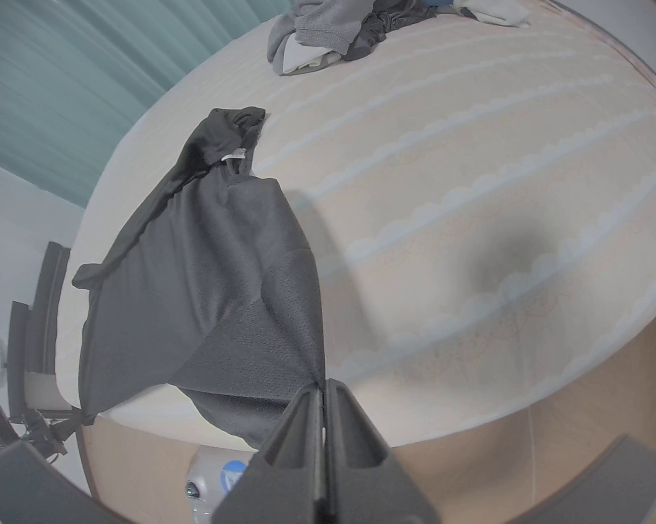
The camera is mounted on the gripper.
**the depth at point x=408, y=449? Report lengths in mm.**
113

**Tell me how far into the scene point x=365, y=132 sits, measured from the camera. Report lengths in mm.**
200

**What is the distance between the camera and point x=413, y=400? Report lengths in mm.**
120

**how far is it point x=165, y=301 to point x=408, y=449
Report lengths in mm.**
271

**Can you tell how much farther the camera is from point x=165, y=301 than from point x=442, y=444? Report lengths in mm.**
100

